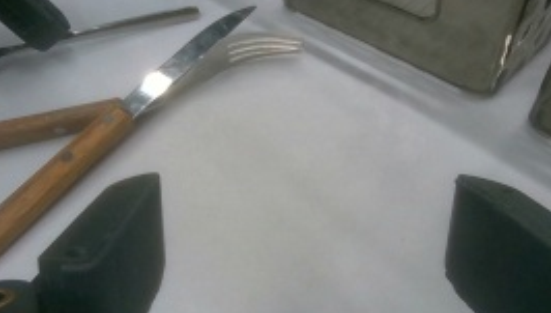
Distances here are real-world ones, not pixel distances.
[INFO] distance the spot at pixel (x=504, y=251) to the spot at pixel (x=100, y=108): 8.3 inches
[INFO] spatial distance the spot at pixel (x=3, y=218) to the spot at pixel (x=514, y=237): 7.9 inches
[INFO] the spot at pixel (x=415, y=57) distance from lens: 9.5 inches
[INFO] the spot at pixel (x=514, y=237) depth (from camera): 3.1 inches
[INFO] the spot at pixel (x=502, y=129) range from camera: 8.5 inches
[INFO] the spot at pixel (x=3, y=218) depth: 7.7 inches
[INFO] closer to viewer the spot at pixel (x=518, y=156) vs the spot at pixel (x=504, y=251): the spot at pixel (x=504, y=251)
